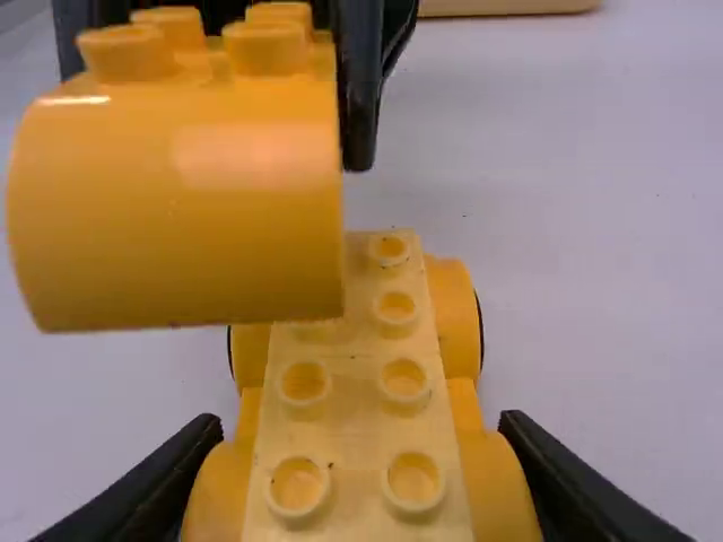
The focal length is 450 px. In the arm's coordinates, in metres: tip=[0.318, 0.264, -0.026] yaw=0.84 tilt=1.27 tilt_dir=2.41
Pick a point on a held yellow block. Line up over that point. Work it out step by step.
Held yellow block: pixel (186, 203)
Going straight down, the gripper lands at: (366, 438)
Offset right in the picture ≈ -0.016 m
Offset up in the picture ≈ -0.009 m (as if seen from straight overhead; perspective puts the point's pixel above the landing spot)
Picture right, in the arm's axes = (cos(yaw), sin(yaw)) = (cos(0.84), sin(0.84)) = (0.667, 0.745)
Picture up, in the arm's axes = (-sin(yaw), cos(yaw)) = (-0.745, 0.667)
Move = offset right · picture right + offset up · picture up = -0.016 · (0.667, 0.745) + (-0.009) · (-0.745, 0.667) = (-0.004, -0.018) m
Target = tip + move = (0.318, 0.264) + (-0.004, -0.018) = (0.314, 0.246) m
Length of the move = √((-0.004)² + (-0.018)²) = 0.018 m
Lined up already (within 0.02 m)? 0.018 < 0.02, so yes
